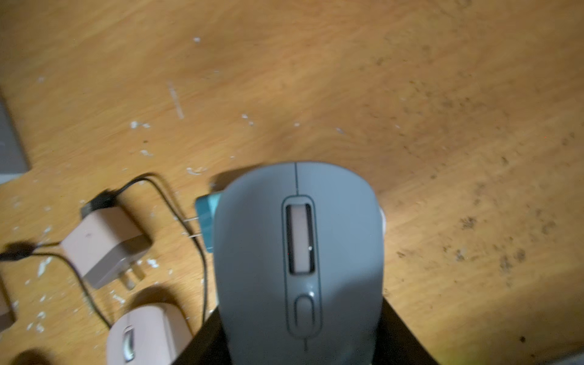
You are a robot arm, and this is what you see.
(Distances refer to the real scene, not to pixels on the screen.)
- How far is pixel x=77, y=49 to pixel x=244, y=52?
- Around 14.6cm, point to point.
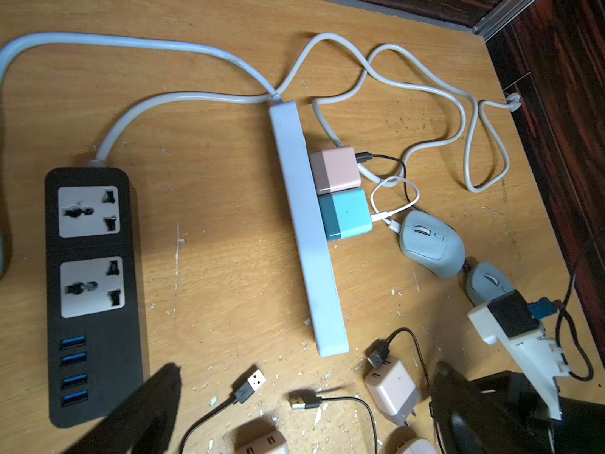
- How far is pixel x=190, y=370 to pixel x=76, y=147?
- Around 19.5cm, point to point.
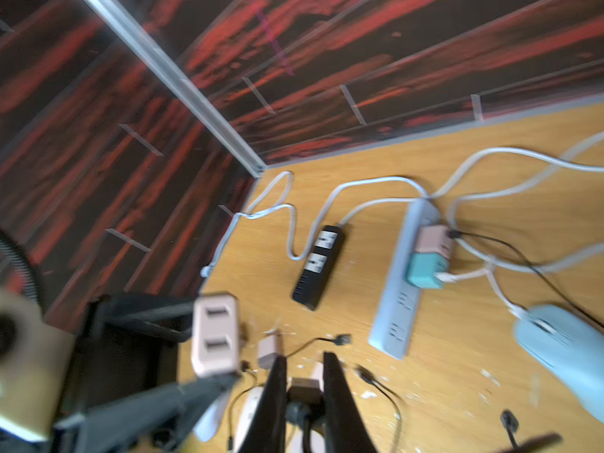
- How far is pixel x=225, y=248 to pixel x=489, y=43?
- Around 72.4cm, point to point.
